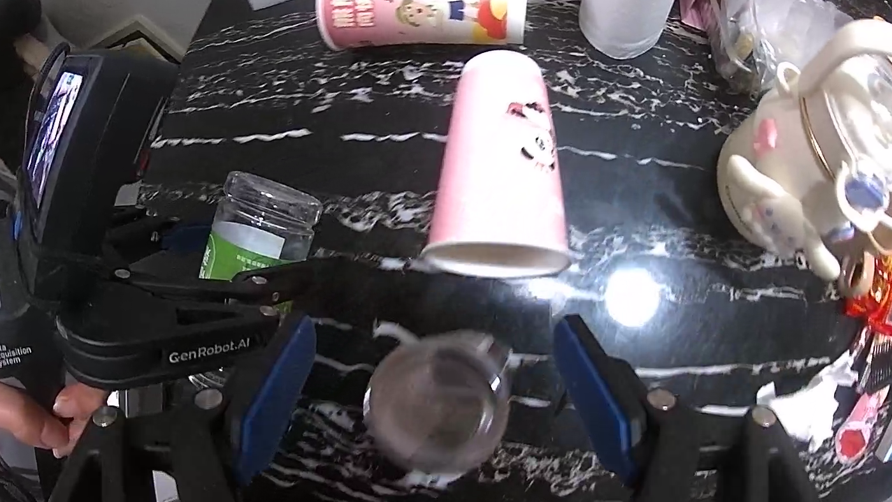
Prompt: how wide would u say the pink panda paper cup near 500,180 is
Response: 2.8 inches

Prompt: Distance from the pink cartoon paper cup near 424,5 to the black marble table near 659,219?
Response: 9.3 inches

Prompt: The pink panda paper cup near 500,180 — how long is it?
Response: 5.8 inches

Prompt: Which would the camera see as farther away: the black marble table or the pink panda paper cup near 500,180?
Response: the black marble table

